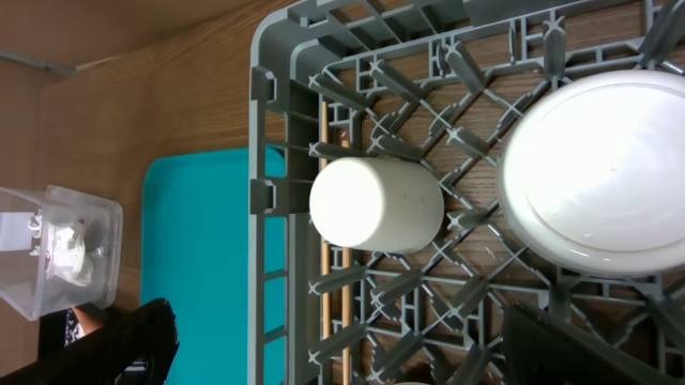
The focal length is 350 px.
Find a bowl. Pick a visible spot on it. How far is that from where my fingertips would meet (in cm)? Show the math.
Where the fingertips would meet: at (338, 318), depth ≈ 9.5 cm
Bowl: at (599, 172), depth ≈ 16.8 cm
Forward = object depth - fingertip depth = 16.8 - 9.5 = 7.3 cm
Right of the fingertips ≈ 12.8 cm
Down from the fingertips ≈ -4.4 cm
Straight-line distance = sqrt(forward^2 + right^2 + down^2) = sqrt(7.3^2 + 12.8^2 + (-4.4)^2) = 15.4 cm
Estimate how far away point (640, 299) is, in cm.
22.2
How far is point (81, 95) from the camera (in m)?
0.702
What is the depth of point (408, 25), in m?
0.283
